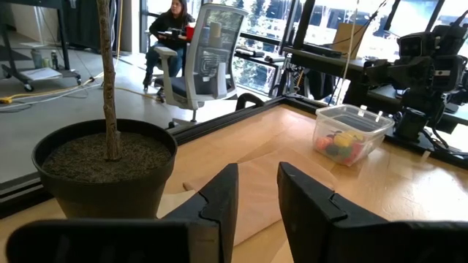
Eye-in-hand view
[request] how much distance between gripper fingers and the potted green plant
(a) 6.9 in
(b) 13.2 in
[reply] a
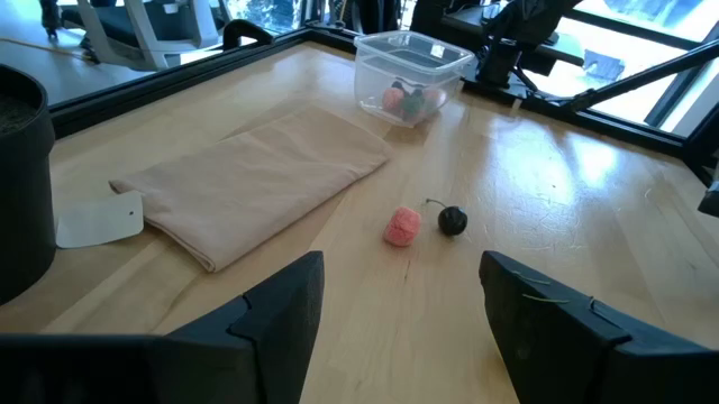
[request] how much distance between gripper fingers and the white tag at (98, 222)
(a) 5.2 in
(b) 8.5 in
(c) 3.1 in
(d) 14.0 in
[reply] b
